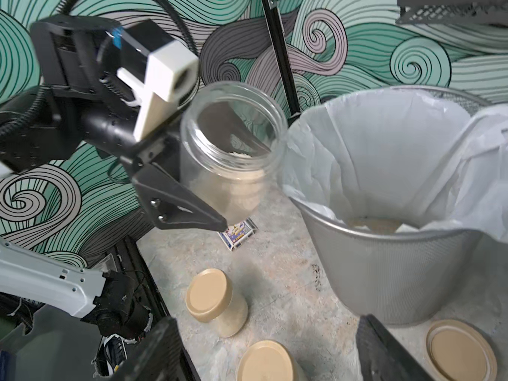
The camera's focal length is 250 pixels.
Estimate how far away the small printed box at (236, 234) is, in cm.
61.8
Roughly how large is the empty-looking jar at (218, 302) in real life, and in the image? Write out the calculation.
True size ≈ 12.5 cm
Opposite edges: (191, 280), (243, 323)
Size in pixels = √((243 - 191)² + (323 - 280)²) = 67 px
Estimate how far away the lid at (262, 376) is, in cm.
33.3
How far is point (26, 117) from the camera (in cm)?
23.7
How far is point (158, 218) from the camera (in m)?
0.229
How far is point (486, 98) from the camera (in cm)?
51.5
